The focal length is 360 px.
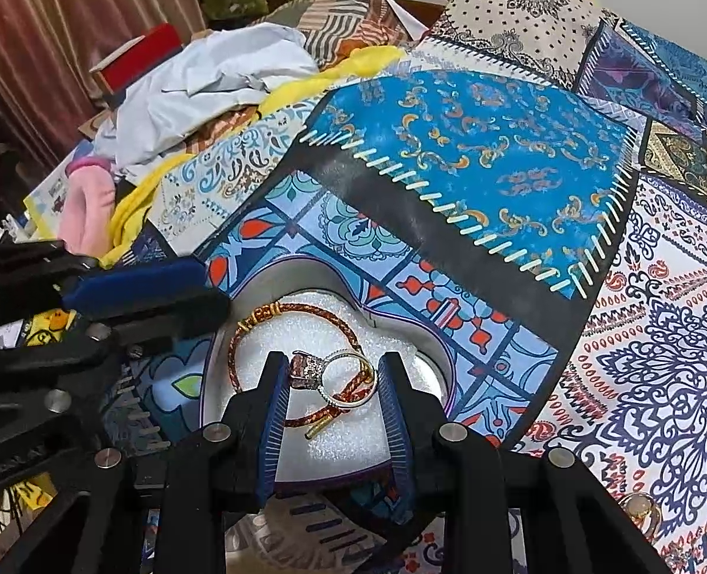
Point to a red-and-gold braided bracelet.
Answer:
(270, 324)

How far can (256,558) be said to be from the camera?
110mm

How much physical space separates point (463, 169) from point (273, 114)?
149 mm

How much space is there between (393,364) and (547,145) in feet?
0.672

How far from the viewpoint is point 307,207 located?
8.25 inches

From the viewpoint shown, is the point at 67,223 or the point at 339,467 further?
the point at 67,223

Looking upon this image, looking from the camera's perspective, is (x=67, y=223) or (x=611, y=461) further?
(x=67, y=223)

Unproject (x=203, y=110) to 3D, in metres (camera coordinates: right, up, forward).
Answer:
(-0.251, 0.298, 0.526)

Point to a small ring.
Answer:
(640, 510)

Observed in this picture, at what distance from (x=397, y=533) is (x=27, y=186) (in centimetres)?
184.2

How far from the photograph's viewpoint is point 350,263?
192 millimetres

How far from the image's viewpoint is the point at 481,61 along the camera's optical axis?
0.394 meters

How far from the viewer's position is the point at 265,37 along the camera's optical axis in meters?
0.695

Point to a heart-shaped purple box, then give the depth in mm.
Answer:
(434, 374), 139 mm

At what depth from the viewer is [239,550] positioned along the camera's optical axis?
0.377 feet

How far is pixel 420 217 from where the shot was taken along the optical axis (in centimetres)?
20.1

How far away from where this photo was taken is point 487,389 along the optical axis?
154mm

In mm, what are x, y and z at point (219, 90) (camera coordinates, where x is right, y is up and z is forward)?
(-238, 355, 553)

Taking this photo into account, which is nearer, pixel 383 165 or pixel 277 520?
pixel 277 520

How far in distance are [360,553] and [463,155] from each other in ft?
0.729

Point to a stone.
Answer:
(302, 371)
